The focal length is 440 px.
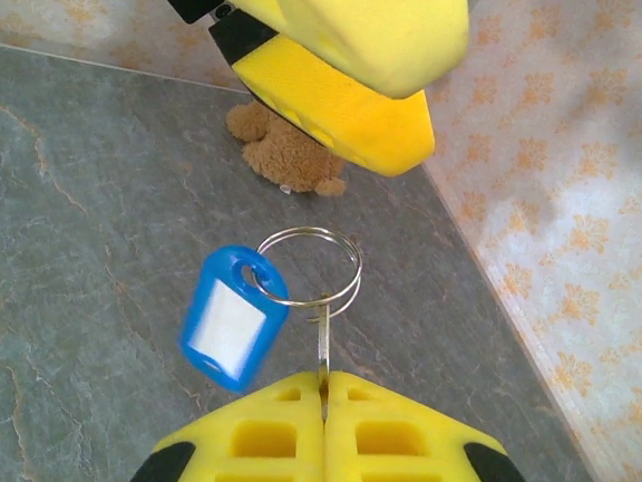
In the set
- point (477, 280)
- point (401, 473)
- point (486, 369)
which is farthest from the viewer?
point (477, 280)

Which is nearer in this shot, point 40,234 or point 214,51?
point 40,234

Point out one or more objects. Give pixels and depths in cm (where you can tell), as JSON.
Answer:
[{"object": "blue tag", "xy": [231, 318], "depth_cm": 9.3}, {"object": "steel keyring", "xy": [312, 268]}, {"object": "small silvery key", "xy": [323, 344]}]

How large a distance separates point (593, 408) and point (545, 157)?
1.123 feet

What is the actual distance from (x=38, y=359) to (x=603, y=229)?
0.631 metres

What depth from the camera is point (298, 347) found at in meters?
0.460

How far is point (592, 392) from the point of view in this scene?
1.835 ft

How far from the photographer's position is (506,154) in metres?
0.666

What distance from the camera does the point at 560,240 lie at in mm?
597

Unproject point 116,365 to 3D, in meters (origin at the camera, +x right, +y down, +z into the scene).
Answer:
(-0.173, 0.105, 0.371)

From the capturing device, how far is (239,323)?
0.306 ft

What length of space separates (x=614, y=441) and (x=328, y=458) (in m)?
0.637

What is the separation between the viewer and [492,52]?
68.7 centimetres

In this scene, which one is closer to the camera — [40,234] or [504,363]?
[40,234]

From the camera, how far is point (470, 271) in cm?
67.2

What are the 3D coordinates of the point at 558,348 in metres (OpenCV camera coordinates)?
(0.329, 0.148, 0.596)

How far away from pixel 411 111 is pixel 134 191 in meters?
0.431

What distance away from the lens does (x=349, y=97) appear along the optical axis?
0.391ft
